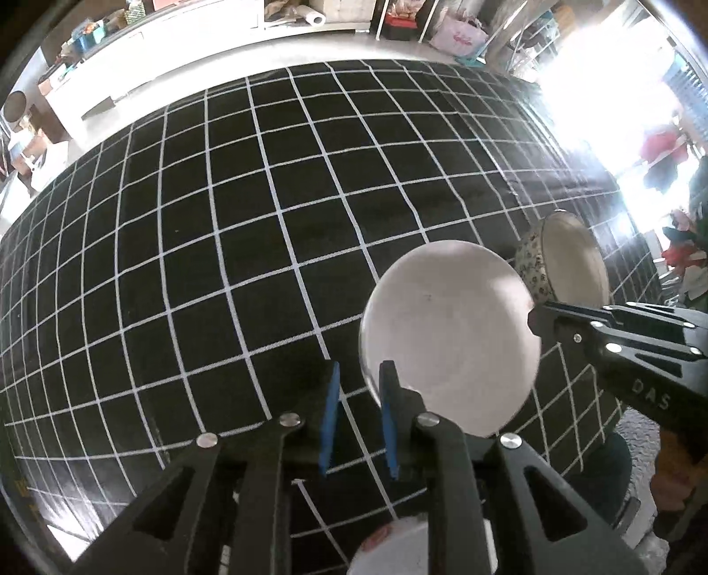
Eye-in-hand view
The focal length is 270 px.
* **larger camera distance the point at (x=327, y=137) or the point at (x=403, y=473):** The point at (x=327, y=137)
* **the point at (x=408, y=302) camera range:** 6 inches
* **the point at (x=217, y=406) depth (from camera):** 6 inches
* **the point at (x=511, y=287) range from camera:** 6 inches
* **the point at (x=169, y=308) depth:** 7 inches
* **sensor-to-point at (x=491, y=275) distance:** 6 inches
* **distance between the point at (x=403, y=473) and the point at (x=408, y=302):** 4 inches
